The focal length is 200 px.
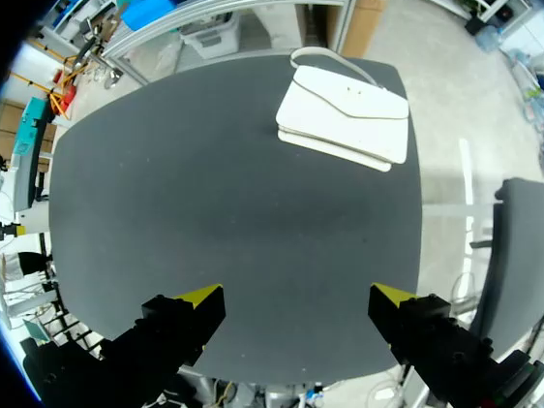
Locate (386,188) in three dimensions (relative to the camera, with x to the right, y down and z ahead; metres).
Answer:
(0.193, -0.028, 0.309)

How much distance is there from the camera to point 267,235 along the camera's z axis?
0.330m

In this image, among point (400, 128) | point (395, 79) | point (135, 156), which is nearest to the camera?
point (400, 128)

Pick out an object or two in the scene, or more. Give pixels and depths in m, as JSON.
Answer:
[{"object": "strap", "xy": [312, 50], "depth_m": 0.320}]

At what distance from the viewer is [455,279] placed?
0.890 meters

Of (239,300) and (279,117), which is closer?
(279,117)

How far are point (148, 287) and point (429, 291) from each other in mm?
1410

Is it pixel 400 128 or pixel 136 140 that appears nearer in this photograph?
pixel 400 128

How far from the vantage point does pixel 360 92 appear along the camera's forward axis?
0.262 metres

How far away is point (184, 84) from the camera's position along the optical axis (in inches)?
14.27

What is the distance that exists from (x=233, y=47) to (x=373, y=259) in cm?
126.5

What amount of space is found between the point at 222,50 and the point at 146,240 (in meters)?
1.149

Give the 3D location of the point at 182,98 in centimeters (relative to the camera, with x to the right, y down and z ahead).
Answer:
(-19.3, -22.0, 36.1)

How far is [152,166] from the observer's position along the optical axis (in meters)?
0.363

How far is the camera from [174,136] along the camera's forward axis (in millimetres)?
359

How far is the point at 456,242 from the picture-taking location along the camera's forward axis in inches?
35.51

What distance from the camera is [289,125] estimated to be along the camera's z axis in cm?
26.5

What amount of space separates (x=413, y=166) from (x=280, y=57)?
0.335 m
